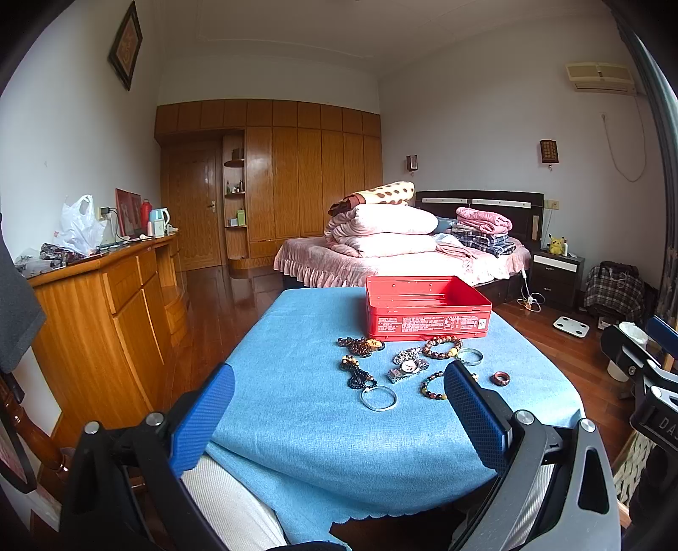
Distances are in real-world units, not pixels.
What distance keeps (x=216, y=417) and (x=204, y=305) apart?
2.498 m

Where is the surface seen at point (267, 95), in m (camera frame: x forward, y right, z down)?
(2.979, -1.060, -2.869)

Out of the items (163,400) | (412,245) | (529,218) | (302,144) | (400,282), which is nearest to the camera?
(400,282)

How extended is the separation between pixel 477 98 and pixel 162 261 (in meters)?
3.783

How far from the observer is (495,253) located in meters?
1.767

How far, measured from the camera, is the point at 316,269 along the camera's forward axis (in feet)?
6.104

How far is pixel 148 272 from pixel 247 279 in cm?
218.1

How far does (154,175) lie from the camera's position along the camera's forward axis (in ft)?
9.083

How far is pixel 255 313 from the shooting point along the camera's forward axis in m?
2.094

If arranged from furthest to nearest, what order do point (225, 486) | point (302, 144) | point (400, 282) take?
point (302, 144) → point (400, 282) → point (225, 486)

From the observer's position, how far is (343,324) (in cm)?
55.1

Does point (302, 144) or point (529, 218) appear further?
point (302, 144)

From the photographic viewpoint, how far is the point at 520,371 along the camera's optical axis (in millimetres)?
332

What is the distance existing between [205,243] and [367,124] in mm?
3316

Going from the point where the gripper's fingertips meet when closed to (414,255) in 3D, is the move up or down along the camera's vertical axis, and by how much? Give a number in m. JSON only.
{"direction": "up", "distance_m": 0.241}

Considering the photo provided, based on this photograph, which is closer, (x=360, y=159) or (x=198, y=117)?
(x=198, y=117)

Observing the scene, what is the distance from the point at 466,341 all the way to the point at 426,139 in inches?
143.44

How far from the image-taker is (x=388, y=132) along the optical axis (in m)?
3.797

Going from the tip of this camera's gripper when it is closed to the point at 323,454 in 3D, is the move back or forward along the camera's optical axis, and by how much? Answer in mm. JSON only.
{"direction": "forward", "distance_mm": 120}

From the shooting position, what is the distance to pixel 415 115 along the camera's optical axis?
317.1cm

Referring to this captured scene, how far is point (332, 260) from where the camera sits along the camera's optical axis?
167.2 centimetres

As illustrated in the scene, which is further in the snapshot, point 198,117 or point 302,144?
point 302,144

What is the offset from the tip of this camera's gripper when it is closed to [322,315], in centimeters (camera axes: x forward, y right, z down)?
(46.8, -3.7, 2.7)

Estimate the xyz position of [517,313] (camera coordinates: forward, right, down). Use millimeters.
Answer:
(1733, 1437, 202)

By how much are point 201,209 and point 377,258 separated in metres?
3.254

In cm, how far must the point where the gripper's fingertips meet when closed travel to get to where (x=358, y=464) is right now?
20.0

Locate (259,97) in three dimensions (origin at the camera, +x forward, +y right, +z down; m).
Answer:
(2.937, -1.175, -2.817)
